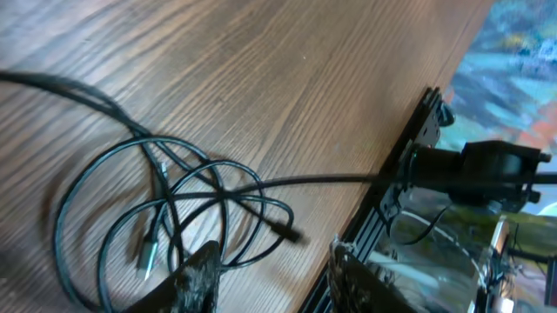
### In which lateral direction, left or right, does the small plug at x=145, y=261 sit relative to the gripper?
Left

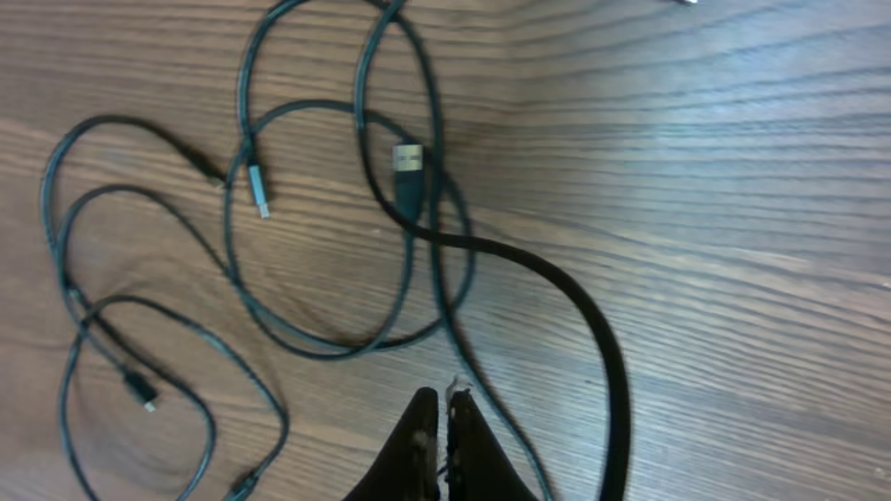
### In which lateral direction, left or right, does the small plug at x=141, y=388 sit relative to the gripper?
Left

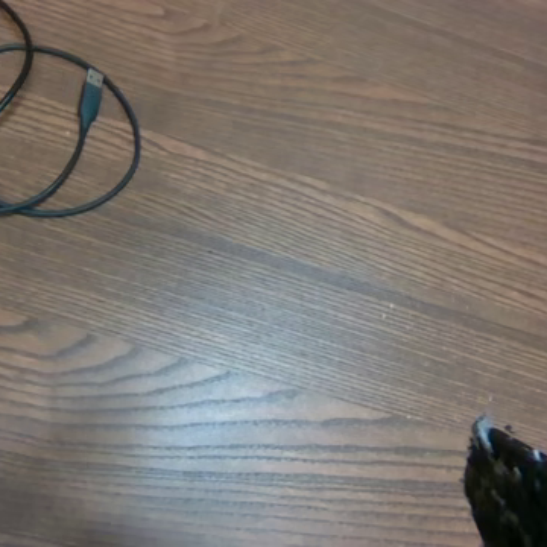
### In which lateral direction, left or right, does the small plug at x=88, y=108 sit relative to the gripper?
Left

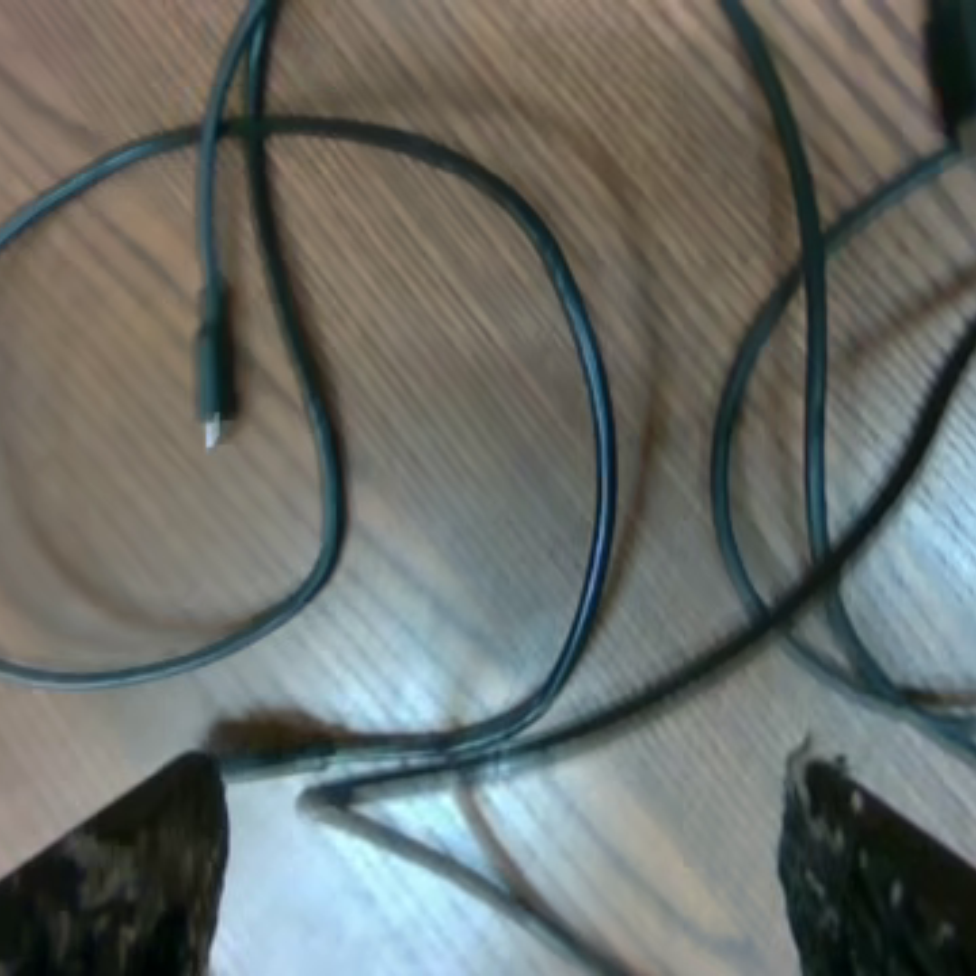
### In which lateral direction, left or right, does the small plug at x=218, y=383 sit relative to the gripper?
Left

